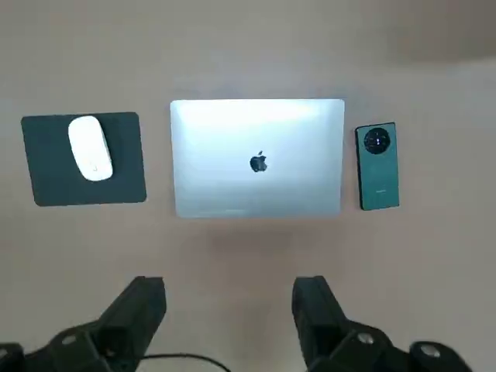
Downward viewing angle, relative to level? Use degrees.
80 deg

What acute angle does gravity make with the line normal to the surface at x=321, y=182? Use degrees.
1 deg

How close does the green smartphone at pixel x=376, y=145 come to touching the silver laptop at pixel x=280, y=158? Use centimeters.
2.3 cm

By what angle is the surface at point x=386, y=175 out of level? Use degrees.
2 deg

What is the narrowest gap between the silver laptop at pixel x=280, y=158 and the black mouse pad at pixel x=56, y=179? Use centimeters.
5.5 cm

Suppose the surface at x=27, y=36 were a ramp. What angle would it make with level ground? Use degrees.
0 deg

